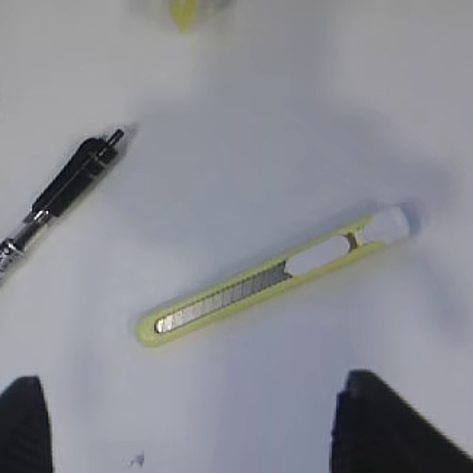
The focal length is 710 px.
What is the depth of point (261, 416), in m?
0.31
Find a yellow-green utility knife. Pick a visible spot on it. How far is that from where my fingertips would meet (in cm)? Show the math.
Where the fingertips would meet: at (186, 393), depth ≈ 12.1 cm
Yellow-green utility knife: at (363, 236), depth ≈ 29.5 cm
Ahead = object depth - fingertip depth = 29.5 - 12.1 = 17.4 cm
Right of the fingertips ≈ 7.2 cm
Down from the fingertips ≈ -2.8 cm
Distance = sqrt(ahead^2 + right^2 + down^2) = sqrt(17.4^2 + 7.2^2 + (-2.8)^2) = 19.0 cm
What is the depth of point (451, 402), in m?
0.29
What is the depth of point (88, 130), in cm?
34.3
